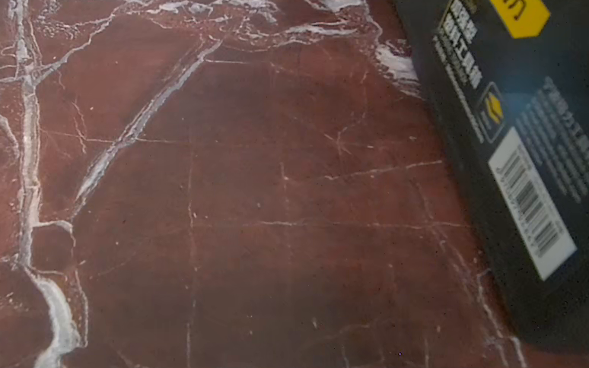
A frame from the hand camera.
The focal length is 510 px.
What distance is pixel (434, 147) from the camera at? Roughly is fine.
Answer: 0.25 m
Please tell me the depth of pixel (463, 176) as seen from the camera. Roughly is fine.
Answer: 0.23 m
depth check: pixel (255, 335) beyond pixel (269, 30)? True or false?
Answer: false
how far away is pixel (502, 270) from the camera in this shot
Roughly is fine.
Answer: 0.21 m
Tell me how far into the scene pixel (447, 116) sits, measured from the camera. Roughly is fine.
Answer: 0.24 m
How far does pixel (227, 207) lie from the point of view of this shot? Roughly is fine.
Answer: 0.22 m
